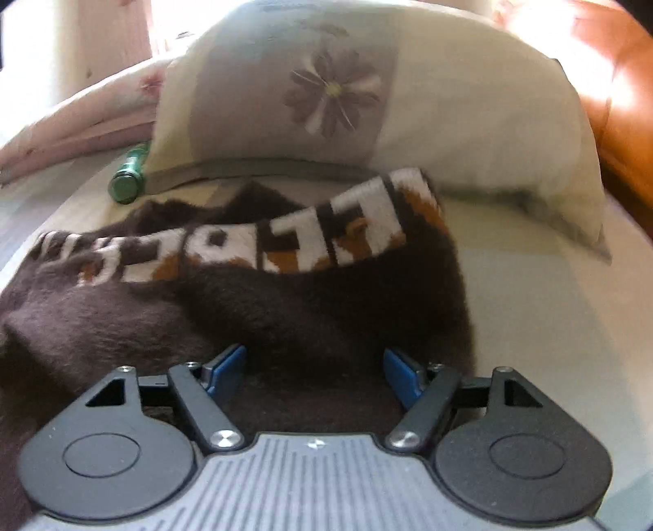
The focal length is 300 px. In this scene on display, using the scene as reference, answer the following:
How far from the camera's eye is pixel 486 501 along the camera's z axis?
0.107 feet

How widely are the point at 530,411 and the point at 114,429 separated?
0.094m

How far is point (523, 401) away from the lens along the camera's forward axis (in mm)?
66

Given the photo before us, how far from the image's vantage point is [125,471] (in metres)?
0.038

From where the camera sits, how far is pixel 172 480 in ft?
0.128

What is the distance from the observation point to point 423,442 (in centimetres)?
5.2

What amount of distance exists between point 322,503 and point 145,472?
0.031 meters

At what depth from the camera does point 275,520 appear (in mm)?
34

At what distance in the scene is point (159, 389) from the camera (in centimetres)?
8.0

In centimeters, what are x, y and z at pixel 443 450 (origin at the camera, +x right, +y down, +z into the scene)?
(2.4, 3.3, 4.8)

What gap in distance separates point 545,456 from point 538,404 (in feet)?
0.088

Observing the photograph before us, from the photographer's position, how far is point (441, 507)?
1.35 inches

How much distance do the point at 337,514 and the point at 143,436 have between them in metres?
0.041

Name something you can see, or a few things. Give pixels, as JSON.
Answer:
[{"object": "bed", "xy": [551, 319]}]

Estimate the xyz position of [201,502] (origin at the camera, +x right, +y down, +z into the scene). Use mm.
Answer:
(-18, 36, 36)
